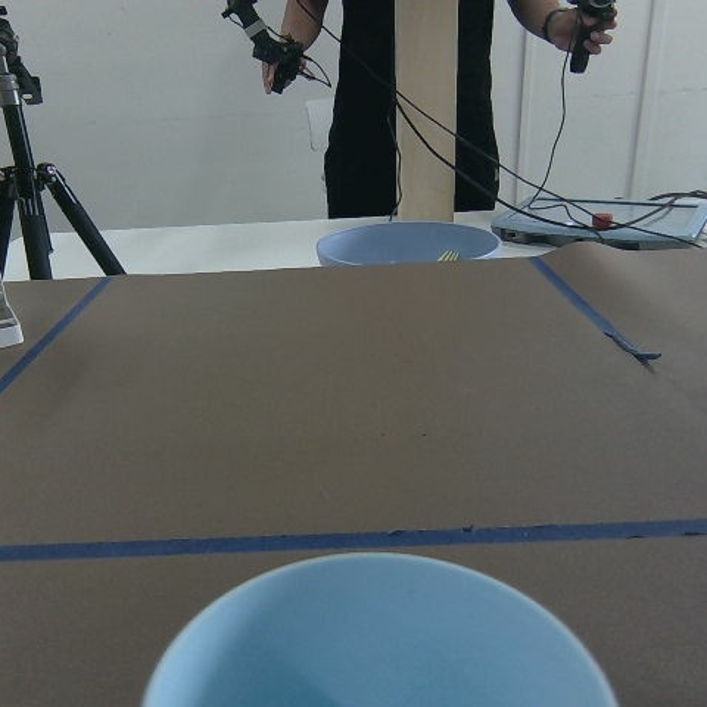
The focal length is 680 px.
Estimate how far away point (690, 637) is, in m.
0.23
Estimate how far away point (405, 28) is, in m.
1.11
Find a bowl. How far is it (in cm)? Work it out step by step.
Pixel: (396, 242)
Edges: (317, 247), (496, 237)
Size in pixels = sqrt((496 - 317)**2 + (247 - 237)**2) = 179 px
True size ~ 19.6 cm
Distance from the camera = focal length * true size / size in pixels = 680 * 19.6 / 179 = 74.5 cm
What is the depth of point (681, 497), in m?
0.30
